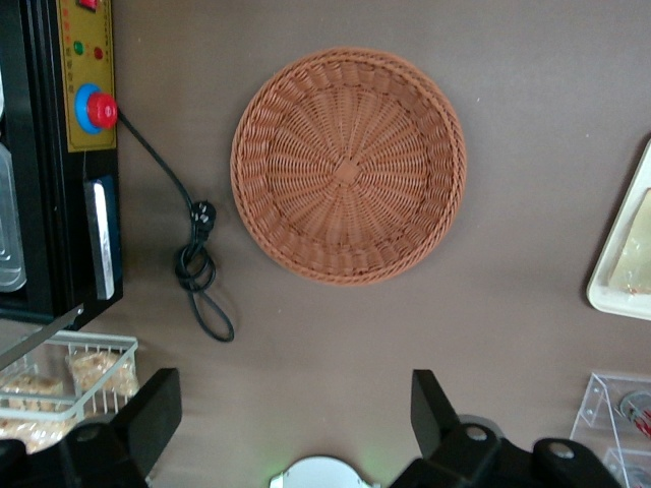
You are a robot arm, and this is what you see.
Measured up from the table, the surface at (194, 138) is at 0.0 cm.
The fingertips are 41.2 cm off the table.
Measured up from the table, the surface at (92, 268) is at 8.4 cm.
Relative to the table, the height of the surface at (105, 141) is 4.0 cm.
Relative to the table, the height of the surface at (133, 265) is 0.0 cm.
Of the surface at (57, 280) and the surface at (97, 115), the surface at (57, 280) is higher.
